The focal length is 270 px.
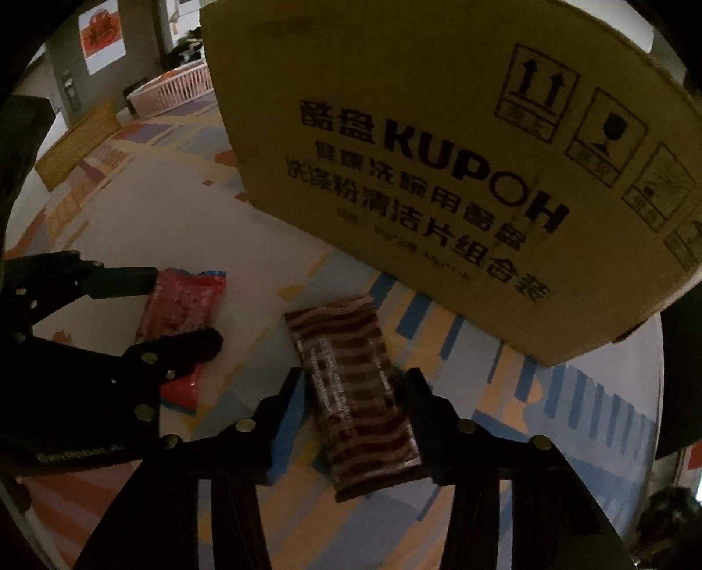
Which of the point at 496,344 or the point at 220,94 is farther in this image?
the point at 496,344

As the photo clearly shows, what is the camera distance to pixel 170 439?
0.062 metres

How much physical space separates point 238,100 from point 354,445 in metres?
0.171

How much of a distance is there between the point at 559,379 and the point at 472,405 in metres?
0.066

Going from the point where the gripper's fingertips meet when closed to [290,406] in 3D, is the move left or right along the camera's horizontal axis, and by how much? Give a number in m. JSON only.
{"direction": "left", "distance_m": 0.025}

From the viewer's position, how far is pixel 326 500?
0.325 ft

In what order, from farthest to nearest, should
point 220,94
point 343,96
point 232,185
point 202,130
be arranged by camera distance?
point 202,130 → point 232,185 → point 220,94 → point 343,96

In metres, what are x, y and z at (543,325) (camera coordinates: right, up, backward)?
(0.088, -0.011, -0.104)

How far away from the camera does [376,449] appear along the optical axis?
10.5cm

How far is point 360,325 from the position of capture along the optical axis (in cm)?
13.4

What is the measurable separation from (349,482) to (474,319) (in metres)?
0.104

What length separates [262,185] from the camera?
0.495 feet

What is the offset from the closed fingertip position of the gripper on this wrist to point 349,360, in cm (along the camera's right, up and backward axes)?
(-0.4, 0.9, 0.5)

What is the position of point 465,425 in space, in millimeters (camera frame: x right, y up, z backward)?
(36, -40, -76)

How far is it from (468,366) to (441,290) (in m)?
0.043

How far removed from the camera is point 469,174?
0.074 m

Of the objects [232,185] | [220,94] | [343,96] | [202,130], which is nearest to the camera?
[343,96]

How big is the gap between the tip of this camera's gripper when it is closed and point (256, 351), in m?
0.054

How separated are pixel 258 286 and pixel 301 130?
9.1 cm

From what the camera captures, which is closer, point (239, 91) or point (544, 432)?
point (239, 91)

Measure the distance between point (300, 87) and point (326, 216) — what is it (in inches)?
2.85

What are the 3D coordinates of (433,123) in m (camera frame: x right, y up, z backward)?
(0.023, 0.053, -0.066)

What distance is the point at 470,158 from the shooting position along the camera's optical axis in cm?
6.8

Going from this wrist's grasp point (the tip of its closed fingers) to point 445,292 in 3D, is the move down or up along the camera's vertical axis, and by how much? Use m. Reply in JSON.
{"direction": "up", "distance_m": 0.041}

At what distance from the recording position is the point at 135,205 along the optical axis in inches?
7.68

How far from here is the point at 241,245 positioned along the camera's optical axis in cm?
16.7

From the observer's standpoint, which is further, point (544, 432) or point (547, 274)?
point (544, 432)
